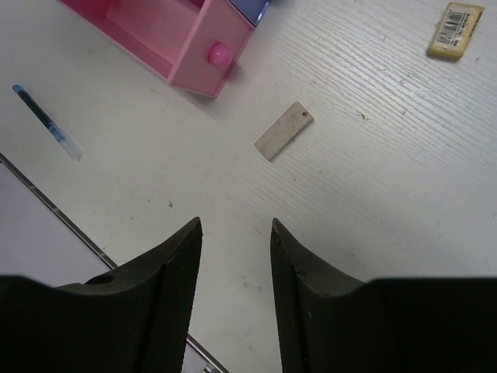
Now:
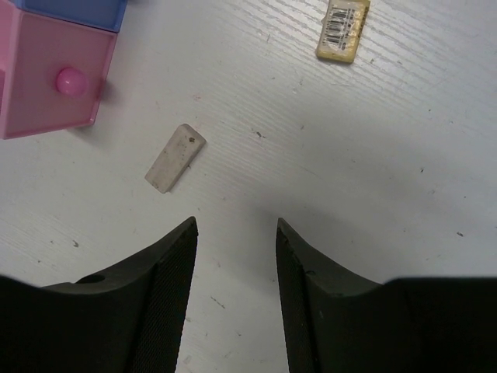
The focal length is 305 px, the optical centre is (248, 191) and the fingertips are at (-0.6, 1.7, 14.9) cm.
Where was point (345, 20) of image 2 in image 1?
[460, 22]
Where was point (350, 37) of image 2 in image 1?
[462, 36]
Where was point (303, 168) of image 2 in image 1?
[399, 149]
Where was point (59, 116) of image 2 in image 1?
[199, 83]
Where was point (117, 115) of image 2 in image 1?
[239, 92]
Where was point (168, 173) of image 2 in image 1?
[276, 142]
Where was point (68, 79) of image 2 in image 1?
[219, 51]
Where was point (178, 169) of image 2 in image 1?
[286, 140]
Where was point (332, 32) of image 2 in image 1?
[447, 30]
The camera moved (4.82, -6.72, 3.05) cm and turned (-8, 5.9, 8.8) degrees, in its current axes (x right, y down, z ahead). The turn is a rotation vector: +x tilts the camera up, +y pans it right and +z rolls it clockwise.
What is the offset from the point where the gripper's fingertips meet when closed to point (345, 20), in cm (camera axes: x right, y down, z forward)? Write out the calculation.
Match in image 1: (460, 22)
Lens distortion: small
Corrected for the turn = (460, 22) rotated by (8, -5.9, -8.8) degrees = (403, -56)
Disparity in y = -56 - 20 = -76 px
Pixels from centre = -56 - 191 = -247 px
Depth = (focal length * move down - pixels from centre * move ahead) / disparity = (305 * (-6.72) - (-247) * 3.05) / (-76) = (-2049.6 - (-753.35)) / (-76) = -1296.25 / (-76) = 17.1 cm
Right of the camera = (x - centre x) * depth / focal length = (345 - 248) * 17.1 / 305 = 5.4 cm
Down from the camera = (y - centre y) * depth / focal length = (20 - 191) * 17.1 / 305 = -9.6 cm
Offset = (right, down, depth) - fingertips = (5.4, -9.6, 17.1) - (-0.6, 1.7, 14.9) = (6.0, -11.3, 2.2) cm
Between the fingers? no
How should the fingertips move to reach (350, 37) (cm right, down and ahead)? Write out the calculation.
Match in image 1: (462, 36)
Lens distortion: small
Corrected for the turn = (462, 36) rotated by (8, -5.9, -8.8) degrees = (405, -40)
Disparity in y = -40 - 37 = -77 px
Pixels from centre = -40 - 191 = -231 px
Depth = (focal length * move down - pixels from centre * move ahead) / disparity = (305 * (-6.72) - (-231) * 3.05) / (-77) = (-2049.6 - (-704.55)) / (-77) = -1345.05 / (-77) = 17.5 cm
Right of the camera = (x - centre x) * depth / focal length = (350 - 248) * 17.5 / 305 = 5.9 cm
Down from the camera = (y - centre y) * depth / focal length = (37 - 191) * 17.5 / 305 = -8.8 cm
Offset = (right, down, depth) - fingertips = (5.9, -8.8, 17.5) - (-0.6, 1.7, 14.9) = (6.5, -10.5, 2.6) cm
Between the fingers? no
